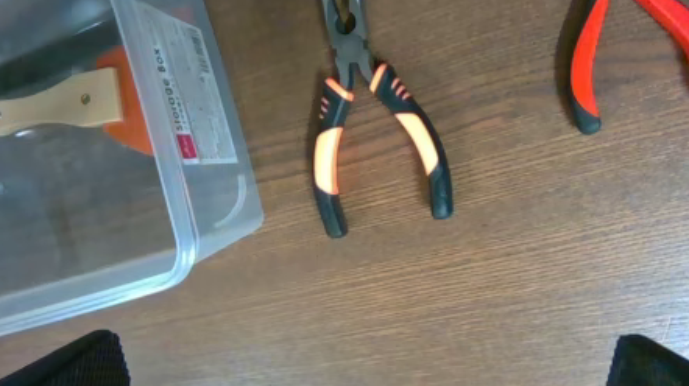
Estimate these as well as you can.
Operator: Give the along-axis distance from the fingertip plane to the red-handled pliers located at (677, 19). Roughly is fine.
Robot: 180 millimeters
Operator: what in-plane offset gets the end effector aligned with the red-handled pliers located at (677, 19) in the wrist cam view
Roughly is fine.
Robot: right 148 millimeters, up 39 millimeters
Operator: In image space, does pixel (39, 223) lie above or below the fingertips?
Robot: above
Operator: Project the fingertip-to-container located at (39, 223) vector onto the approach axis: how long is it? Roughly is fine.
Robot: 243 millimeters
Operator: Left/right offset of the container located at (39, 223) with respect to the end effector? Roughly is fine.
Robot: left 238 millimeters
